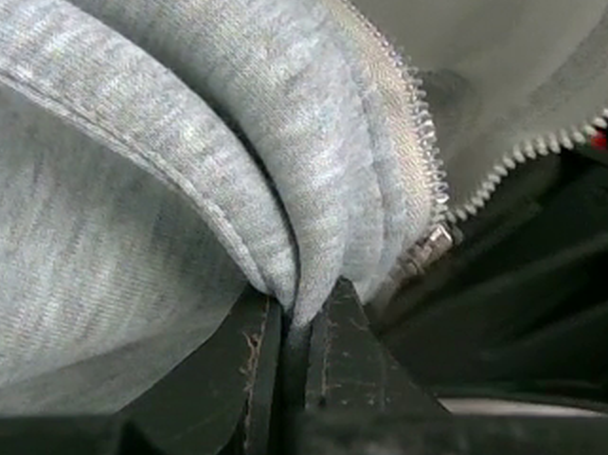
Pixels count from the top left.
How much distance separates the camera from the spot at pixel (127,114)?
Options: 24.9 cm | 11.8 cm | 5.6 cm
11.8 cm
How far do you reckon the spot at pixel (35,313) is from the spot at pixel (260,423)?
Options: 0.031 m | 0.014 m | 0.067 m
0.067 m
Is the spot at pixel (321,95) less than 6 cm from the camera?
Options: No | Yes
No
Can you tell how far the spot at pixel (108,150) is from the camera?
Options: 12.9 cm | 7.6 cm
12.9 cm
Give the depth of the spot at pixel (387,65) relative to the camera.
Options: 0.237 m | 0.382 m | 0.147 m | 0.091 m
0.147 m
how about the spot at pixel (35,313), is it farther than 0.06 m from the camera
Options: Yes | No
Yes
